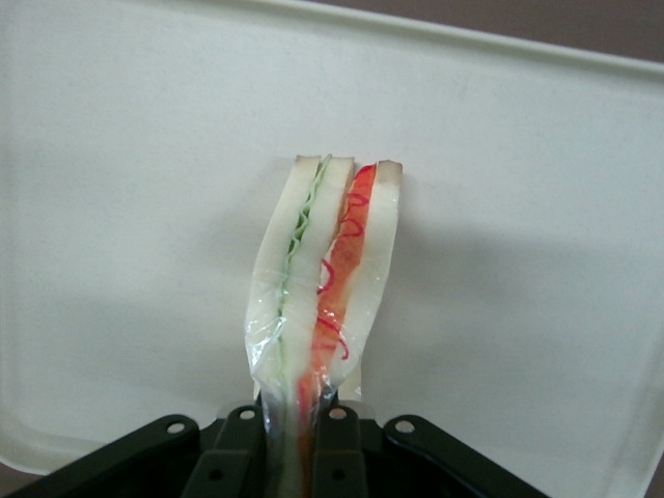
<question>Tell me the distance between the camera and the surface at (132, 86). Give it in inches. Number only.</question>
<answer>7.5</answer>
<question>Can you tell how far the surface at (524, 385) is from the camera in inches? Number only.</question>
<answer>8.7</answer>
<question>Tell me the distance from the viewpoint to the surface at (518, 70). Give it in inches. Number only.</question>
<answer>7.2</answer>
<question>Kindly provide the distance between the surface at (189, 32) and the surface at (307, 195). Give it in inches. Number only.</question>
<answer>3.8</answer>
<question>Is the surface at (557, 351) or is the surface at (189, 32) the farther one from the camera?</question>
<answer>surface at (557, 351)</answer>
<question>Let me know the depth of the surface at (399, 405). Give it in inches. Number only.</question>
<answer>8.9</answer>
